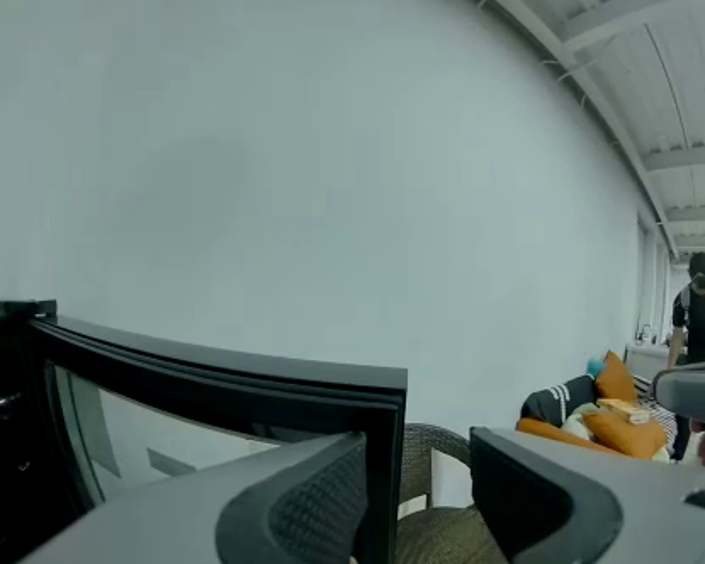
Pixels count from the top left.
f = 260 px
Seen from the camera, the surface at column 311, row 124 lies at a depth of 66.7 cm.
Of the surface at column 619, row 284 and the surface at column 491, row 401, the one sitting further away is the surface at column 619, row 284.
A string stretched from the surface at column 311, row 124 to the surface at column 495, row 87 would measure 93.0 cm.
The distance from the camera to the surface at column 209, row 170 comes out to 59.1 cm.
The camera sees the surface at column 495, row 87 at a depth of 92.4 cm.
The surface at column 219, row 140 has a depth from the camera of 59.5 cm.
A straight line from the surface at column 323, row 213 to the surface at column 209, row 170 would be 30.1 cm long.
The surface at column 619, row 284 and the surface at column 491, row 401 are 179.9 cm apart.
